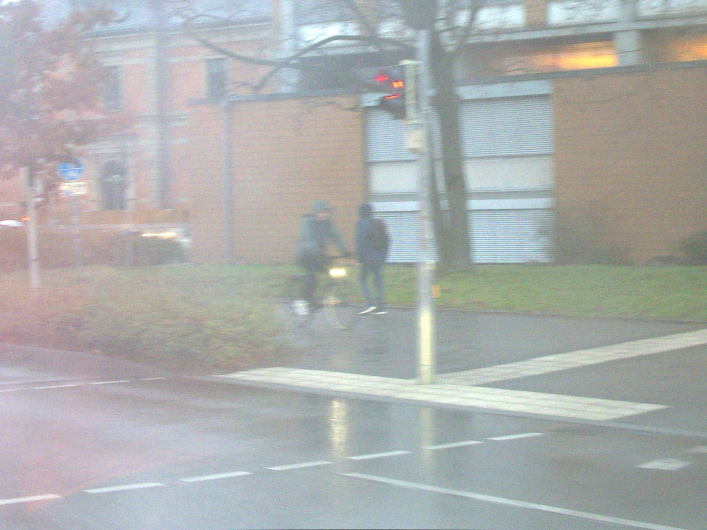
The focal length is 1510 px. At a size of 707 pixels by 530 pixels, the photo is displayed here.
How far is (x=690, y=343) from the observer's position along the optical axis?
689 inches

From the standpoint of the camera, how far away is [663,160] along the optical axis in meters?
36.7

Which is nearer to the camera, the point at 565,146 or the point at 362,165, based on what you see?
the point at 565,146

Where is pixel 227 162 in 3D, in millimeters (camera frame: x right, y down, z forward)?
(-3711, -3011, 44718)

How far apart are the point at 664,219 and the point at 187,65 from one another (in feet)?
141

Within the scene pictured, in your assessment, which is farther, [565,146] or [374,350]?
[565,146]

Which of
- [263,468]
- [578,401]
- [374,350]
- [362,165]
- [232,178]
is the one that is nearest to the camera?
[263,468]

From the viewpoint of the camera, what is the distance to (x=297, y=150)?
142 ft

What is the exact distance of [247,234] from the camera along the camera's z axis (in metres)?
44.3

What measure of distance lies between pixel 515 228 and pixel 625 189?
3.28 meters

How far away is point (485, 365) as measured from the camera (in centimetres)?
1716

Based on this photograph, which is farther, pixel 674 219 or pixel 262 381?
pixel 674 219

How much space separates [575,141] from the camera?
38018 millimetres

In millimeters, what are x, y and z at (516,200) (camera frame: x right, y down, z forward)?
(4223, -1651, 39220)

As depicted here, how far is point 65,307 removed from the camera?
65.8 feet

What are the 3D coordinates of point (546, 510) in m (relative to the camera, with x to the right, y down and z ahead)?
(1.11, 1.40, 8.69)

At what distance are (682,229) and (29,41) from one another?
1993 cm

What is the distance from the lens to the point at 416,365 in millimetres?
16738

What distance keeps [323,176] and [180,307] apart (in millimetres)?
24657

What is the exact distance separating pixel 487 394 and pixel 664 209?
23.4 metres

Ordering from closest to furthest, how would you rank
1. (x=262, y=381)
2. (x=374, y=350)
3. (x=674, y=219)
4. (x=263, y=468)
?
(x=263, y=468), (x=262, y=381), (x=374, y=350), (x=674, y=219)

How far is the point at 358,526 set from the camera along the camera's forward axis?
8.14 metres

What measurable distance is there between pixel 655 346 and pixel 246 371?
15.4 ft
